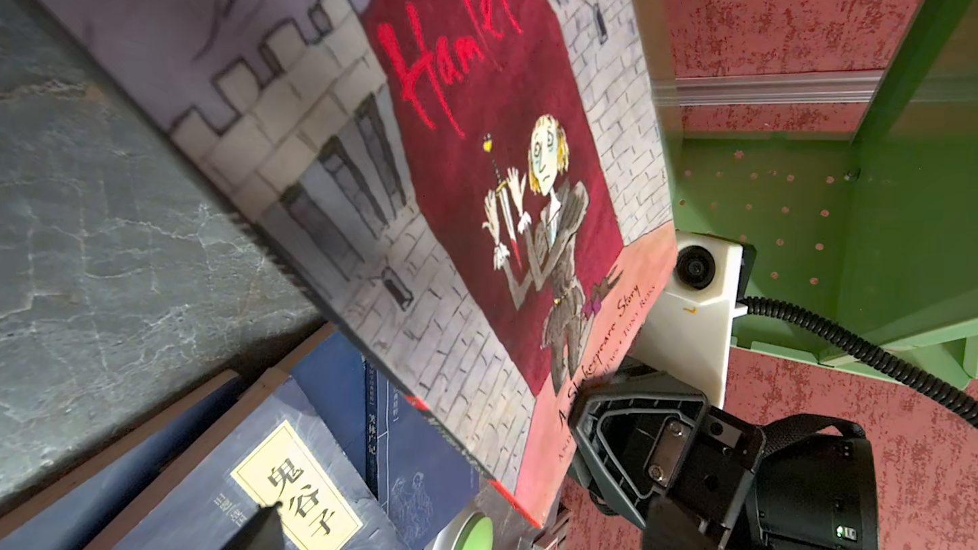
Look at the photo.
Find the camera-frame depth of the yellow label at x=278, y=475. 21.8 centimetres.
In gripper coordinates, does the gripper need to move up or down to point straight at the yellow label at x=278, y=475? Down.
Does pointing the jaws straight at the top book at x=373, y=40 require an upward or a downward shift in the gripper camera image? Up.
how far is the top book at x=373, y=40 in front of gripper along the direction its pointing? 3.1 centimetres.
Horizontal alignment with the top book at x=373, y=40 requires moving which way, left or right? Left.
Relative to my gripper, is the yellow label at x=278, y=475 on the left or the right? Left.
